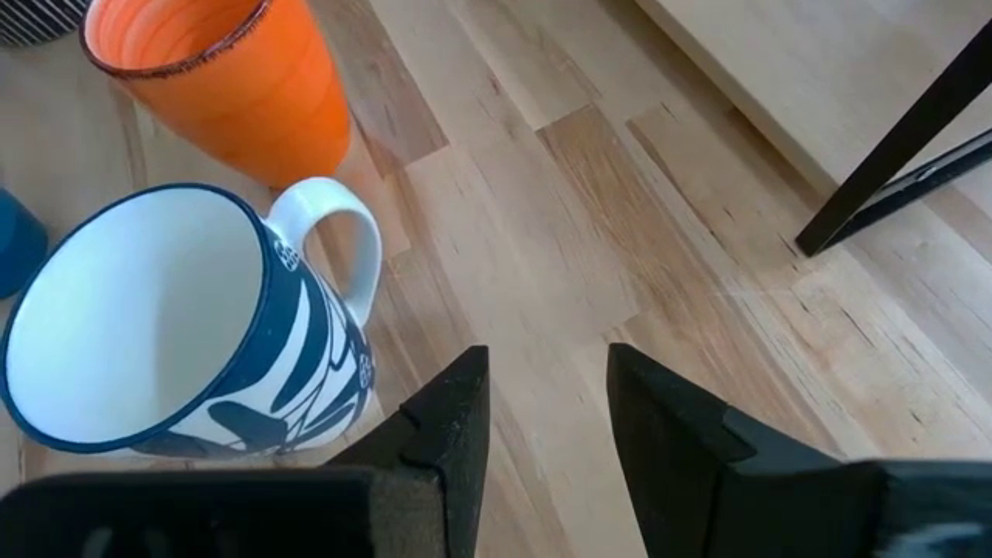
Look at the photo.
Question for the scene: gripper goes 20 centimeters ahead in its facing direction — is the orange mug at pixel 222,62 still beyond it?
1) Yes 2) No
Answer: 2
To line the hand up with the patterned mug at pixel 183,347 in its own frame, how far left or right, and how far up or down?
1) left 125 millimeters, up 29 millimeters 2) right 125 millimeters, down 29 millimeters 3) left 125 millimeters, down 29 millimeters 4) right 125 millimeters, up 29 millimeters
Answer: 3
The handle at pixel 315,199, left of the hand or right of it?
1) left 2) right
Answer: 1
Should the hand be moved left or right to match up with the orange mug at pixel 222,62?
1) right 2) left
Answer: 2
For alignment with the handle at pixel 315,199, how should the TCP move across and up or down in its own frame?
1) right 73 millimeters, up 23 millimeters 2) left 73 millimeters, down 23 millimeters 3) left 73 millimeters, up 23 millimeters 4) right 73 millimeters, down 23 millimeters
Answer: 3
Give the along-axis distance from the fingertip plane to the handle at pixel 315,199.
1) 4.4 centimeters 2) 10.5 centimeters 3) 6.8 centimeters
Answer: 3
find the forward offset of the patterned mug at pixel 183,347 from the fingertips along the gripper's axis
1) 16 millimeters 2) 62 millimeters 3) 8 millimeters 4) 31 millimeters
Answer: 2
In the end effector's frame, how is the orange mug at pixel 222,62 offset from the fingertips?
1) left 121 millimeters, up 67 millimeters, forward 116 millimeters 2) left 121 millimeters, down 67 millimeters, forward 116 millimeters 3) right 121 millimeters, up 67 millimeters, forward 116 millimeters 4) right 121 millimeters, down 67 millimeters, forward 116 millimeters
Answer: 1
